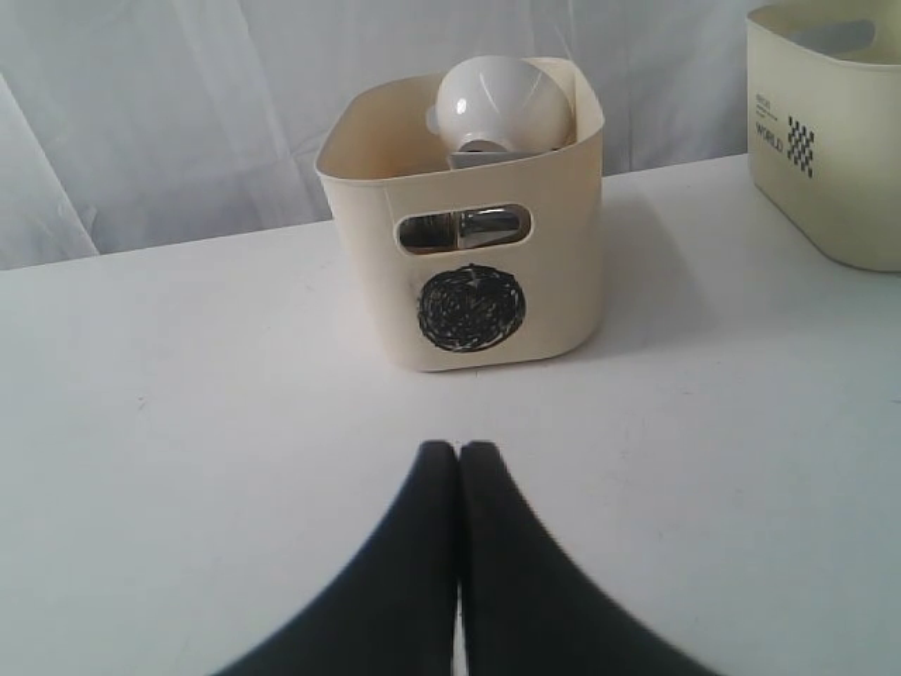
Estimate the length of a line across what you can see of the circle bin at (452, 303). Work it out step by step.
True span ≈ 15.5 cm
Opposite edges: (340, 239), (599, 199)
Span in the image = √((599 − 340)² + (239 − 199)²) = 262 px
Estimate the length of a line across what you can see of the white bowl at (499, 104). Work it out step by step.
True span ≈ 10.5 cm
Opposite edges: (435, 104), (569, 104)
Span in the image = 569 − 435 = 134 px
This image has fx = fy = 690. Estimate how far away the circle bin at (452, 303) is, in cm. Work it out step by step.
Depth = focal length × true span / span in the image = 690 × 15.5 / 262 = 40.8 cm
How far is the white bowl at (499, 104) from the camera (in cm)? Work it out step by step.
Depth = focal length × true span / span in the image = 690 × 10.5 / 134 = 54.1 cm
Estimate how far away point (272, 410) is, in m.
0.46
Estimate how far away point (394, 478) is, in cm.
38.2
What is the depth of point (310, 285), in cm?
61.1
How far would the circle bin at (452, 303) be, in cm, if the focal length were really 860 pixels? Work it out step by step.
Depth = focal length × true span / span in the image = 860 × 15.5 / 262 = 50.9 cm
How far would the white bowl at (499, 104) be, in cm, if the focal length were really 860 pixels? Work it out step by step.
Depth = focal length × true span / span in the image = 860 × 10.5 / 134 = 67.4 cm
